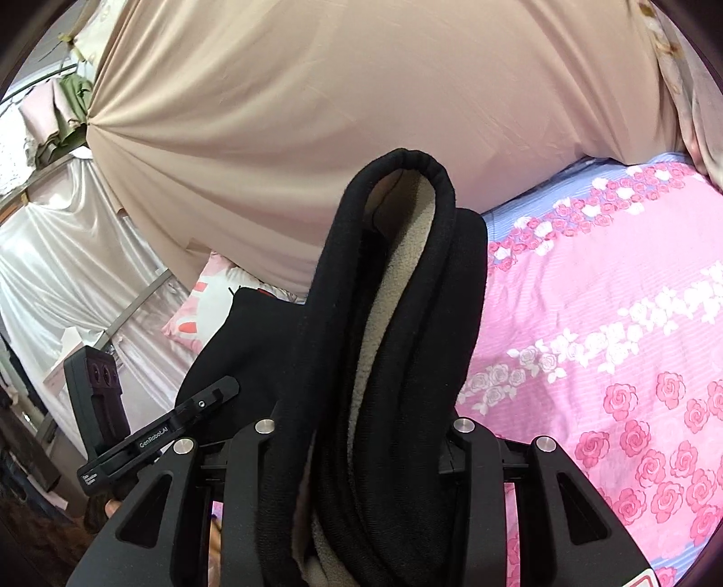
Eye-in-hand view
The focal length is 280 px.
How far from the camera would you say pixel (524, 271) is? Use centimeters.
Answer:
About 37.0 cm.
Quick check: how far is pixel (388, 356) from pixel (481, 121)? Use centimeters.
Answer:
Estimated: 46.1 cm.
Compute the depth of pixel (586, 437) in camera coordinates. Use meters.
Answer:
Roughly 0.161 m from the viewpoint.
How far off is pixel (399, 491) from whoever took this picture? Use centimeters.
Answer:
I'd say 6.0 cm.
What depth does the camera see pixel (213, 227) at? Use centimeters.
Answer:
Around 74.5 cm.
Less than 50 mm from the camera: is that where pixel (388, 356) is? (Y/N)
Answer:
N.
